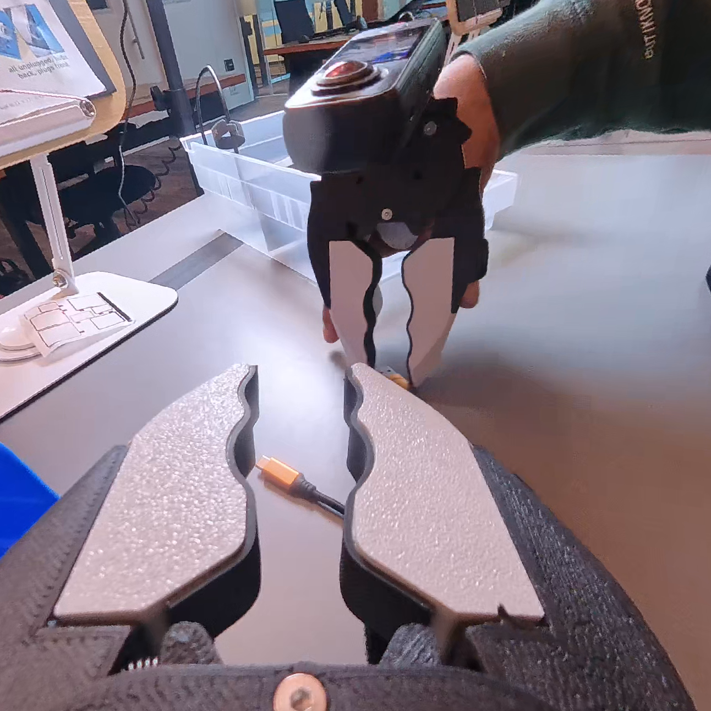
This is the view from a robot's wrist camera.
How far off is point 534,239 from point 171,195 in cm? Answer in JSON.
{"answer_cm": 346.5}
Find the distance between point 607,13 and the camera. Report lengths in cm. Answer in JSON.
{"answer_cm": 25.5}
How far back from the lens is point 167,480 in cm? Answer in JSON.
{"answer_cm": 7.9}
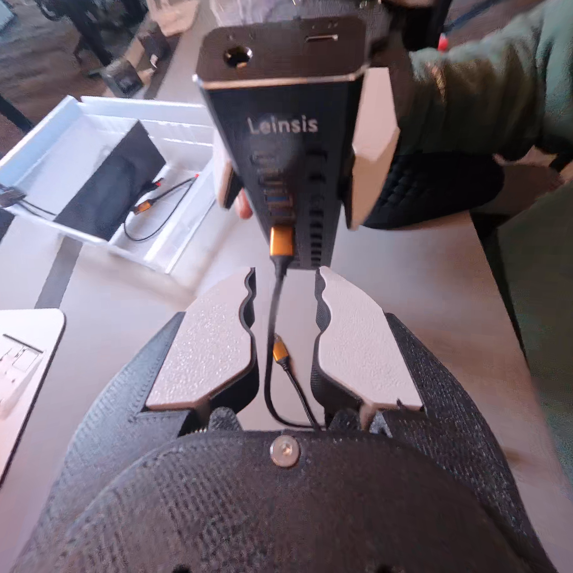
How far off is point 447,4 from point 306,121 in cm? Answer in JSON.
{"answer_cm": 110.2}
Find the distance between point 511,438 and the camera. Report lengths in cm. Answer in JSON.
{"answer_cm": 19.9}
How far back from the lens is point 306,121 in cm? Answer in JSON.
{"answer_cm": 8.0}
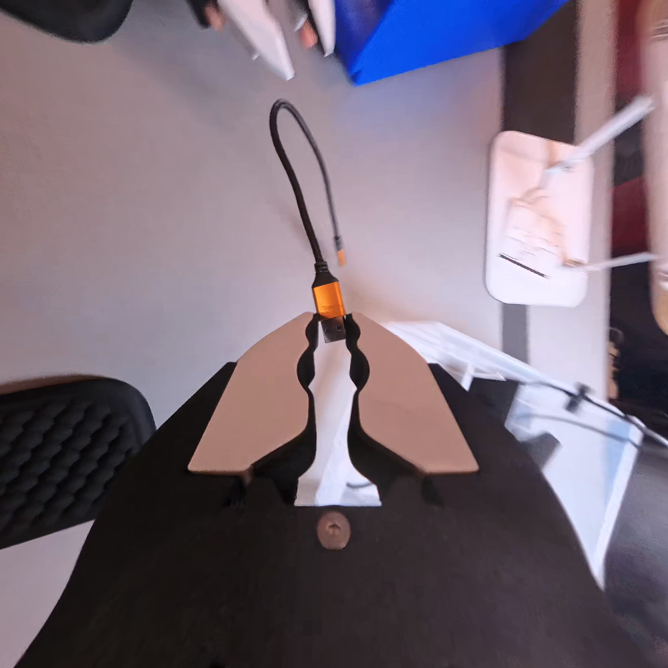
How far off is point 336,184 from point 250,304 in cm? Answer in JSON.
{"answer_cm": 16.8}
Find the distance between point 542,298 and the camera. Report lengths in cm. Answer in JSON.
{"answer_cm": 39.2}
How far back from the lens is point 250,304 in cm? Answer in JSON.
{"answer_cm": 29.9}
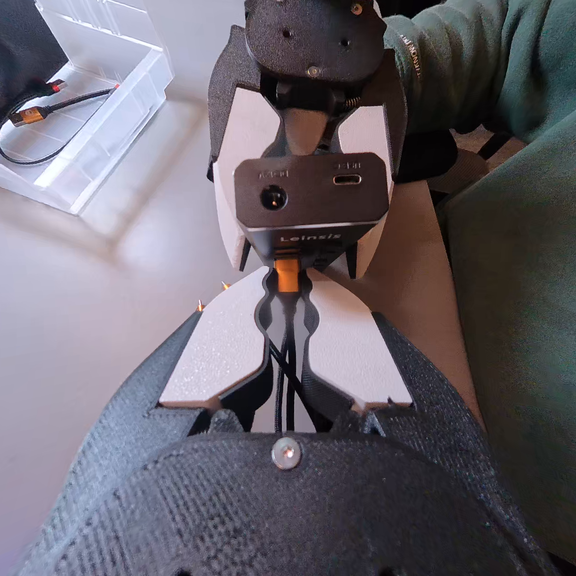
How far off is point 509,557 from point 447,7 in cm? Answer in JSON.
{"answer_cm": 37.3}
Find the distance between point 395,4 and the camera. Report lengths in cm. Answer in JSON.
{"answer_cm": 60.5}
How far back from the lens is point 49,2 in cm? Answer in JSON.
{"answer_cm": 25.5}
